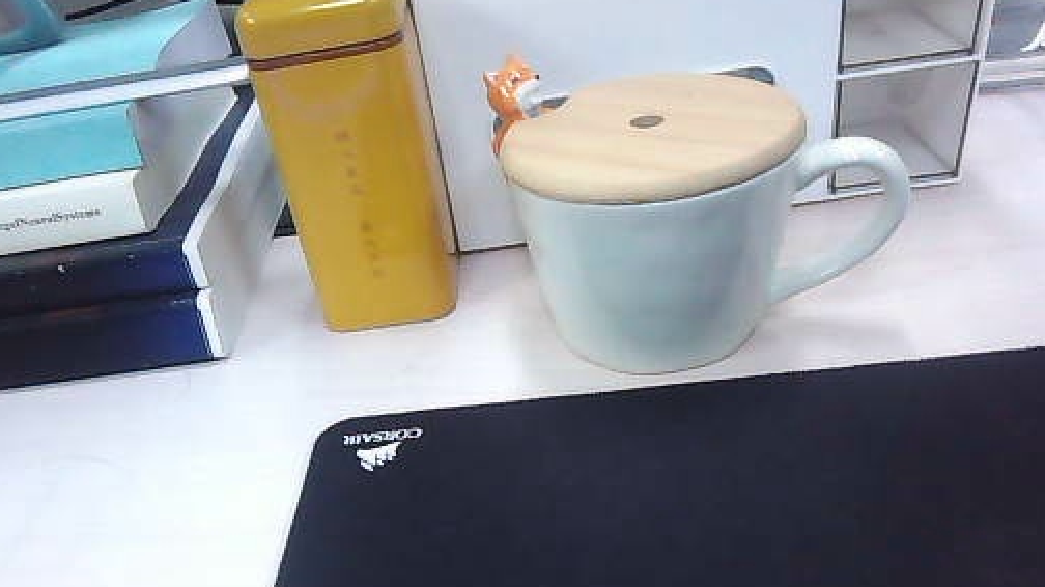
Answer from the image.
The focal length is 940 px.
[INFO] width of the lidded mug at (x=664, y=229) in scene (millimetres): 130
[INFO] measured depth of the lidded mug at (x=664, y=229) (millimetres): 291
